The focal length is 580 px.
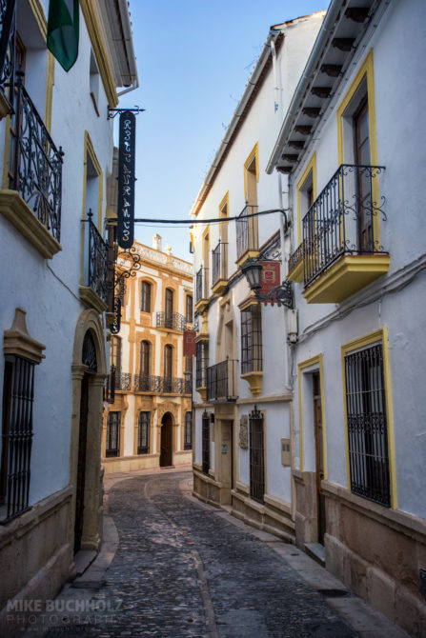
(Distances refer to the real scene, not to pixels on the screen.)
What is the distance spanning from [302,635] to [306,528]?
13.1 feet

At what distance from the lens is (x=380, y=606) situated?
230 inches

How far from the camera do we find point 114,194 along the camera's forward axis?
529 inches

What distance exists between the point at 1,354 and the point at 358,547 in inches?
180

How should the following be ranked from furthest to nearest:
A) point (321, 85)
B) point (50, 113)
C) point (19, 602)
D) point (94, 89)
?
1. point (94, 89)
2. point (321, 85)
3. point (50, 113)
4. point (19, 602)

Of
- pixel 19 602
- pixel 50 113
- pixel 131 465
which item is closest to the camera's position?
pixel 19 602

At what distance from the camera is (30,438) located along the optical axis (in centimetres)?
539

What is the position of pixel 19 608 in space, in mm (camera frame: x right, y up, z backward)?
(-1636, -2455, -4910)

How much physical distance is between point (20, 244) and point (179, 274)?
29.1m

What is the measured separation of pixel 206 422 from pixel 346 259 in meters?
13.1

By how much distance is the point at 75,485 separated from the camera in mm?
7820

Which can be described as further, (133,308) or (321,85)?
(133,308)

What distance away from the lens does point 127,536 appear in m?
10.7

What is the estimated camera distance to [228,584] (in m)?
7.09

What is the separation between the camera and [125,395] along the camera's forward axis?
29.2m

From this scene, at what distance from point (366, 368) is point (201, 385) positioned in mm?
12387

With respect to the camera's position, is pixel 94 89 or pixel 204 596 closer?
pixel 204 596

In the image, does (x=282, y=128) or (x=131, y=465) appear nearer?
(x=282, y=128)

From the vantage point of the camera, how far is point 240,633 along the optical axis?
5.33 metres

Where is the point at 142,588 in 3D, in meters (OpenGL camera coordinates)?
(-0.83, -3.17, -6.83)

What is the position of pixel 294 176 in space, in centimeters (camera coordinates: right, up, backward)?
(145, 251, -1024)

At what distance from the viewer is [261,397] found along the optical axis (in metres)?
12.2

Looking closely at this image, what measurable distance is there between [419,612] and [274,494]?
6.34m
